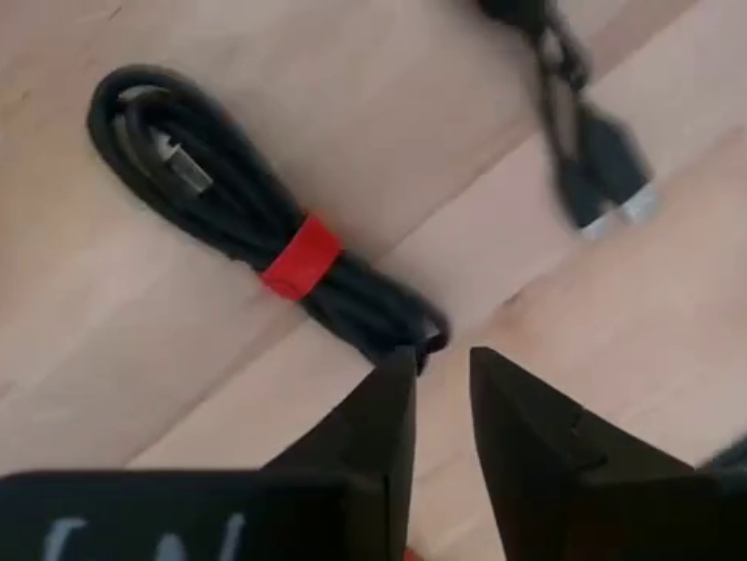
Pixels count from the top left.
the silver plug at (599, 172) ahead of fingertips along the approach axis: 8.4 centimetres.
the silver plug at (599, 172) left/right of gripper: Right.
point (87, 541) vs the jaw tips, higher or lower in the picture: Lower.
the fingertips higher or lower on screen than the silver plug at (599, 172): Lower.
